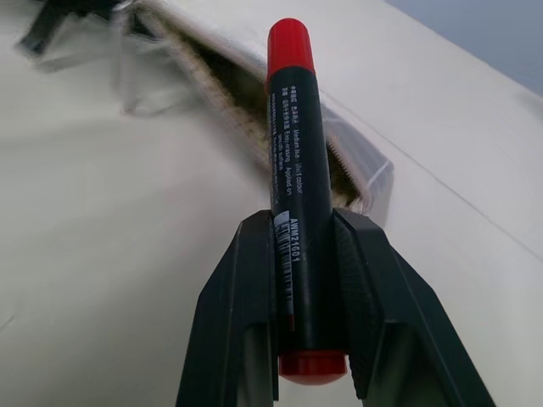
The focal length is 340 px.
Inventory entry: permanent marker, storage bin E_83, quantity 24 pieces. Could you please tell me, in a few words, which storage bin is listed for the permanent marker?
Storage bin E_83
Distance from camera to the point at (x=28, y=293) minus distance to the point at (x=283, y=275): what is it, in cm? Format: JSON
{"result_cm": 5.8}
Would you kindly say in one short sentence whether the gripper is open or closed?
The gripper is closed around a marker.
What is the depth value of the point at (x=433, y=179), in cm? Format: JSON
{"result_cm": 30.5}
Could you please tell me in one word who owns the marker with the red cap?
Unknown
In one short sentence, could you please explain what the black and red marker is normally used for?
It is normally used for writing or drawing on surfaces.
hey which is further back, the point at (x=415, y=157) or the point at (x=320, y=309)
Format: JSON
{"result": "point at (x=415, y=157)"}
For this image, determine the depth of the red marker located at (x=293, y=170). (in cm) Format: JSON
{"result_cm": 9.4}
